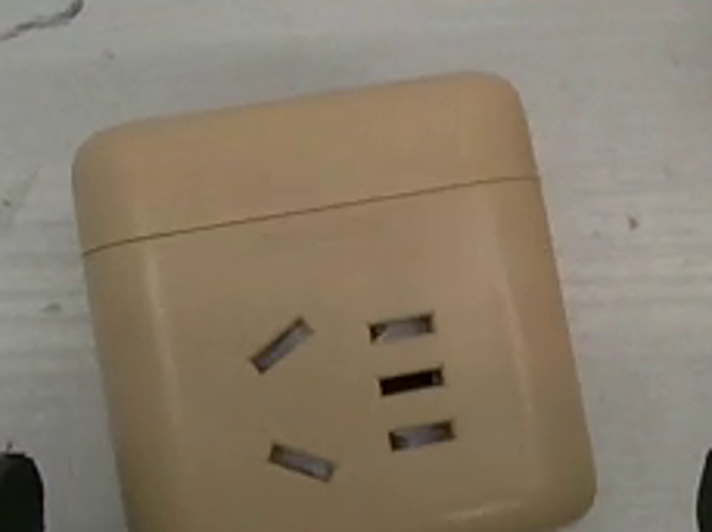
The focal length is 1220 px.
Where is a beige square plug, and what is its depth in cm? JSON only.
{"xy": [340, 374], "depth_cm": 13.8}
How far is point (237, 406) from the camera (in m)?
0.137
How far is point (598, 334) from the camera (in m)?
0.202
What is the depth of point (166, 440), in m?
0.137
